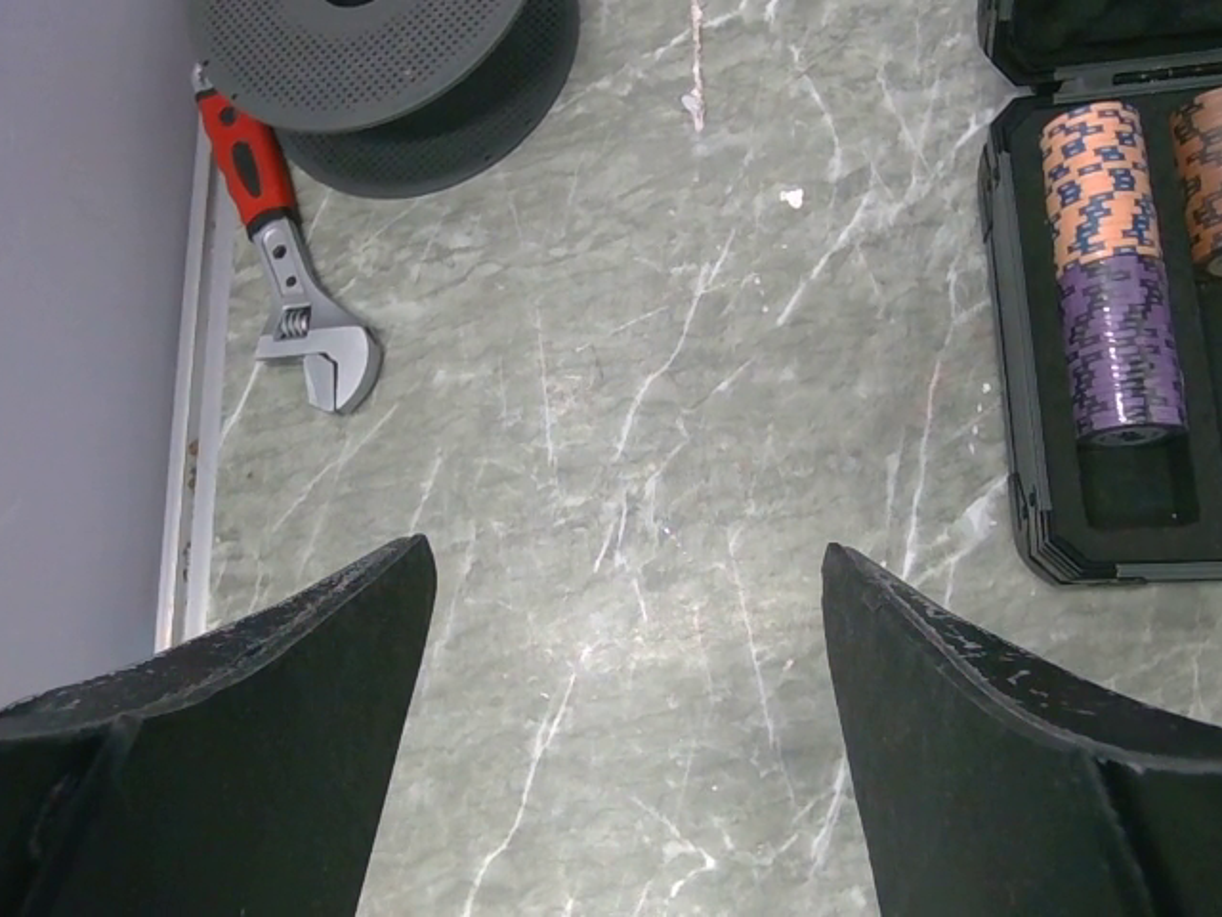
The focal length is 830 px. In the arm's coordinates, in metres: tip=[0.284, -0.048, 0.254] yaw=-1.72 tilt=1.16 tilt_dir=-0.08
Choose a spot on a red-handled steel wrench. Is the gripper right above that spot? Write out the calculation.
Red-handled steel wrench: at (314, 335)
Where the gripper would land: (728, 637)
Error right in the image ~ -0.217 m
Error up in the image ~ 0.156 m
Image right, in the arm's axes = (cos(yaw), sin(yaw)) = (cos(-1.72), sin(-1.72)) = (-0.149, -0.989)
Image up, in the arm's axes = (-sin(yaw), cos(yaw)) = (0.989, -0.149)
Move = error right * image right + error up * image up = -0.217 * (-0.149, -0.989) + 0.156 * (0.989, -0.149) = (0.187, 0.191) m
New position = tip + move = (0.284, -0.048) + (0.187, 0.191) = (0.471, 0.143) m
Distance to move = sqrt(0.187**2 + 0.191**2) = 0.267 m
Lined up (within 0.02 m)? 0.267 >= 0.02, so no
